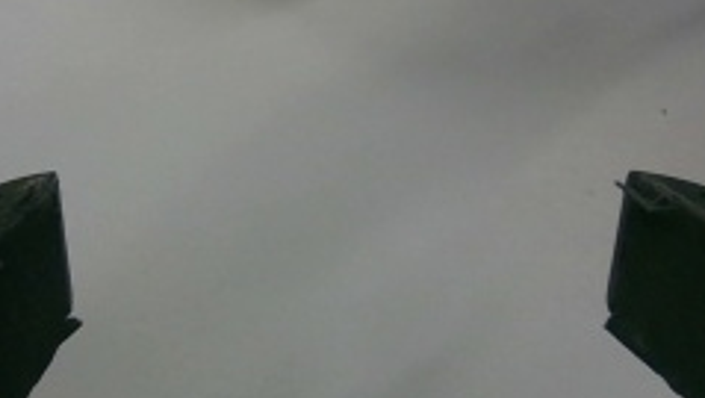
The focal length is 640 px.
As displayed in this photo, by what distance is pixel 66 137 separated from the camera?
0.22m

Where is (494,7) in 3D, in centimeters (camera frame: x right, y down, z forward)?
(6.0, -8.3, 27.7)

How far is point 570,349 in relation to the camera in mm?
173

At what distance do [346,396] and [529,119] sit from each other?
4.77 inches

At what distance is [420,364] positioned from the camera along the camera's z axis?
0.17 metres

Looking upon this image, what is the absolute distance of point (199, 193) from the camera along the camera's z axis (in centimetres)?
20.1

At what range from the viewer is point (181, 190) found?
20.2 cm

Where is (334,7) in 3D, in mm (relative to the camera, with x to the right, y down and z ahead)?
(-8, -83, 274)

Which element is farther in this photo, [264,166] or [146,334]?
[264,166]

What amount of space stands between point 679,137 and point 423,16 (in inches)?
4.24

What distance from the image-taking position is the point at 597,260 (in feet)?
0.63

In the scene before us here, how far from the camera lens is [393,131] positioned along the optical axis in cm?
22.4

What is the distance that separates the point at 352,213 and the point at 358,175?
1.6 cm

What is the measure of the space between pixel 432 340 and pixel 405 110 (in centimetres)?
9.0

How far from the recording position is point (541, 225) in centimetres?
19.9

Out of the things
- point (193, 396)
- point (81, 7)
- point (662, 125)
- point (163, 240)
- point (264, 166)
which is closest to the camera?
point (193, 396)

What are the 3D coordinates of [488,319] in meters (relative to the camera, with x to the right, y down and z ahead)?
(0.035, 0.032, 0.177)

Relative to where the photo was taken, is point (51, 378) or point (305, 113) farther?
point (305, 113)

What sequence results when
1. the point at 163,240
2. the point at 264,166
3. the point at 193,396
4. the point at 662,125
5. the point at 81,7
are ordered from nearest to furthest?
the point at 193,396 < the point at 163,240 < the point at 264,166 < the point at 662,125 < the point at 81,7

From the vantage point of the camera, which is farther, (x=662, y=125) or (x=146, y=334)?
(x=662, y=125)

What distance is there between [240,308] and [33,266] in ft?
0.31

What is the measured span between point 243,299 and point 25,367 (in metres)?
0.10

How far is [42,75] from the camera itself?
23.8 cm
